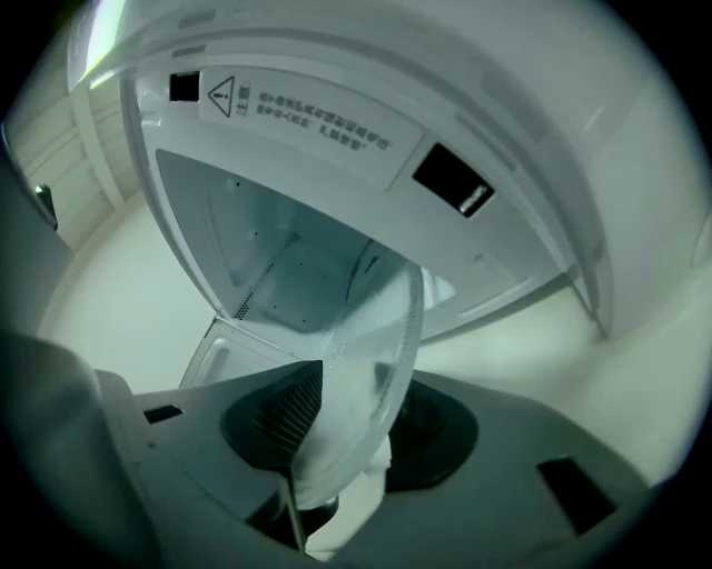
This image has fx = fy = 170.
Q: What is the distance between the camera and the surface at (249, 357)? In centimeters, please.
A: 24.4
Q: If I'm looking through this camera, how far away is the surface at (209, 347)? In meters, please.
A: 0.221
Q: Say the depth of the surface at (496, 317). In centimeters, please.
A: 8.8
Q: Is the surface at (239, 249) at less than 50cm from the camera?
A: yep
